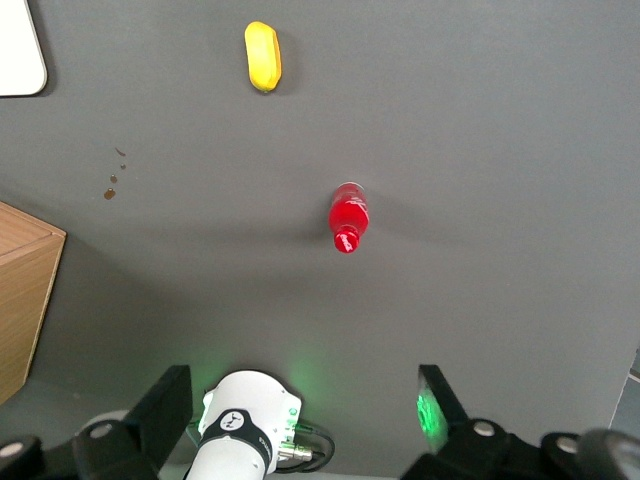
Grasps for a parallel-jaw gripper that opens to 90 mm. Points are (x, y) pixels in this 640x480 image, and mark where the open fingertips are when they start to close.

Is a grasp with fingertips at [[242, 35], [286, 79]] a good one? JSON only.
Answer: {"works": true}

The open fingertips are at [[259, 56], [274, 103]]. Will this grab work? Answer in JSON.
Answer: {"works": false, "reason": "finger_hits_object"}

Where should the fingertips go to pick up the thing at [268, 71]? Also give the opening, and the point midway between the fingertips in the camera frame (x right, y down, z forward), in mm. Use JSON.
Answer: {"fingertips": [[245, 60], [287, 58]], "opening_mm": 57, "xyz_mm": [-79, -244, 516]}

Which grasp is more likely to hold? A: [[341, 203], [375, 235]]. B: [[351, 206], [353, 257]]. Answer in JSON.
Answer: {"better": "B", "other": "slips"}

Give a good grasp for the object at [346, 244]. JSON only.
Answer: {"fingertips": [[326, 232], [368, 233]]}

